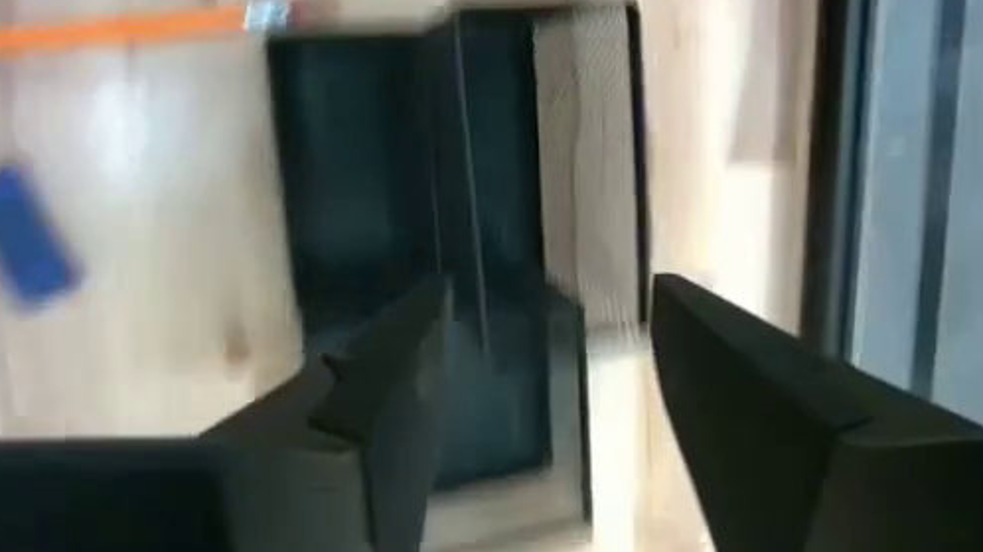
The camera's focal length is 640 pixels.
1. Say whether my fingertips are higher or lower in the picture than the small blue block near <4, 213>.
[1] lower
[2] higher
[1] lower
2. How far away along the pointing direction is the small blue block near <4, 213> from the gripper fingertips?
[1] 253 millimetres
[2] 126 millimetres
[2] 126 millimetres
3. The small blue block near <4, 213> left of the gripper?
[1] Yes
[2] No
[1] Yes
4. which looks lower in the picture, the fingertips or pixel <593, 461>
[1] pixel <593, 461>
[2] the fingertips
[1] pixel <593, 461>
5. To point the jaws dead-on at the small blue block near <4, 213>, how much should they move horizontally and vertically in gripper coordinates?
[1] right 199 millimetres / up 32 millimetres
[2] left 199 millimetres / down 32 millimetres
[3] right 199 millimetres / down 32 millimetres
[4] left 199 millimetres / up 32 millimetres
[2] left 199 millimetres / down 32 millimetres
